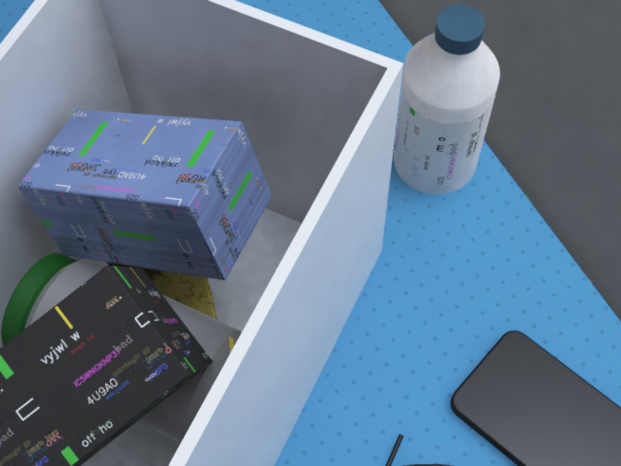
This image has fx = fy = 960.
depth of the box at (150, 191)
Maybe 519 millimeters.
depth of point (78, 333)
Maybe 466 millimeters.
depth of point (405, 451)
Maybe 631 millimeters.
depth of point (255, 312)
Maybe 441 millimeters.
